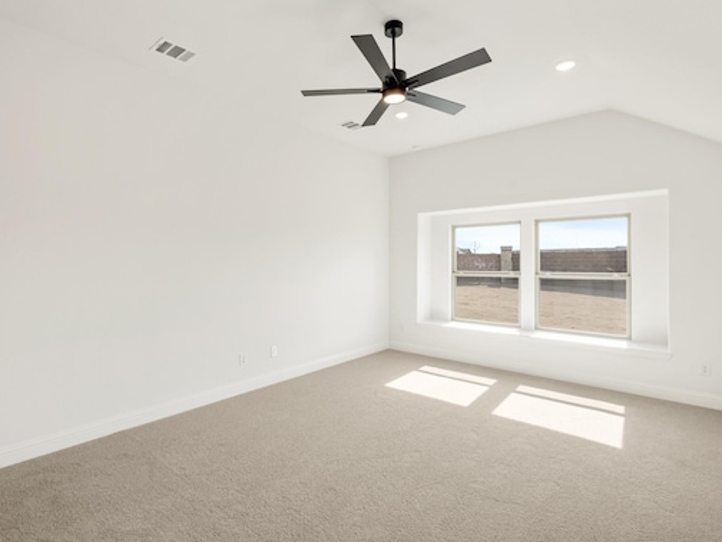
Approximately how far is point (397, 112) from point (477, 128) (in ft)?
3.97

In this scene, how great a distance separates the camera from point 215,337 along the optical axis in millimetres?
3928

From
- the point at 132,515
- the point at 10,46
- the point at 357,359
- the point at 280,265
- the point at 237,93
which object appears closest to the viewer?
the point at 132,515

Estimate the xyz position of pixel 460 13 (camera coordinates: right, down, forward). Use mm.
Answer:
(642, -1676, 2525)

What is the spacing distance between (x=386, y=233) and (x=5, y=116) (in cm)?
470

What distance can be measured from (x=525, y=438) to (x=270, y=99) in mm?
3879

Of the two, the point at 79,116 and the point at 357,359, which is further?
the point at 357,359

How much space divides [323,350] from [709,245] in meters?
4.25

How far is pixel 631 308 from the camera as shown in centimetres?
478

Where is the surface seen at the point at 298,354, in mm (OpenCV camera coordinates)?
(-782, 1029, 4847)

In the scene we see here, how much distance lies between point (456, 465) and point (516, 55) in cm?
311

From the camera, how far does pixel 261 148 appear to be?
14.2ft

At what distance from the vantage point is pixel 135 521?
7.01 feet

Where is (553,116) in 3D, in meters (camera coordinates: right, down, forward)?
(2.20, -1.78, 4.56)

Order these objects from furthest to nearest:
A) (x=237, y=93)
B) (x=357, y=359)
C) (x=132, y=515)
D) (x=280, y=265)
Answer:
(x=357, y=359)
(x=280, y=265)
(x=237, y=93)
(x=132, y=515)

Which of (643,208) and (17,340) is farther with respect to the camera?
(643,208)

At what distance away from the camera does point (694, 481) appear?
268 centimetres

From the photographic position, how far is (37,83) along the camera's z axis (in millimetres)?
2708

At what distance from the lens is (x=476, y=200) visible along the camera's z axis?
17.6ft

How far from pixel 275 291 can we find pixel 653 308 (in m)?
4.33

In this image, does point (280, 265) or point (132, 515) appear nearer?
point (132, 515)

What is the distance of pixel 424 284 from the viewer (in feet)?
20.5

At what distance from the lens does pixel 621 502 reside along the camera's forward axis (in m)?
2.43
